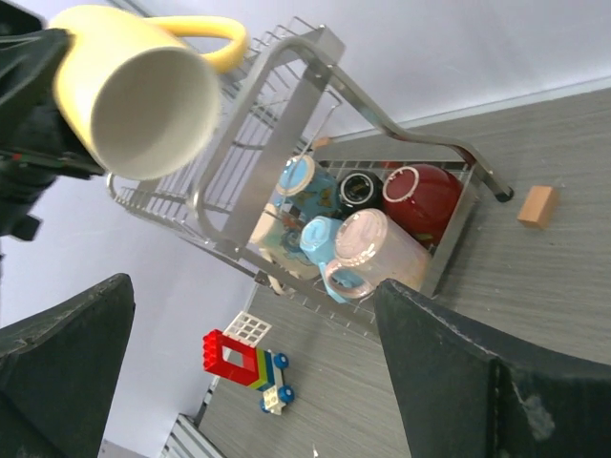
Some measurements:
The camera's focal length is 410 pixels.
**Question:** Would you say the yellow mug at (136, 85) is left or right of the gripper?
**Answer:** My answer: left.

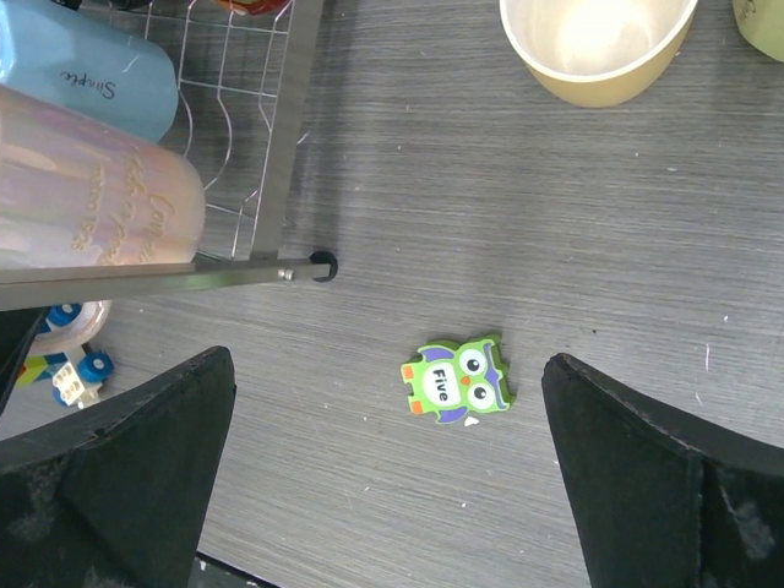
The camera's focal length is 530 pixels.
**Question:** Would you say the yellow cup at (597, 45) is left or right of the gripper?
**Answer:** My answer: right.

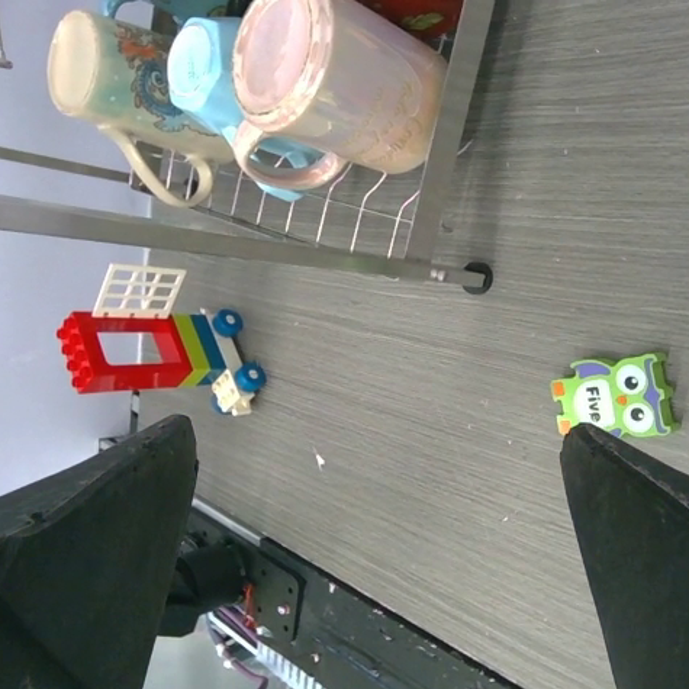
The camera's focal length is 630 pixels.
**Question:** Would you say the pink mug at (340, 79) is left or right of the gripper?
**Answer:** My answer: left.

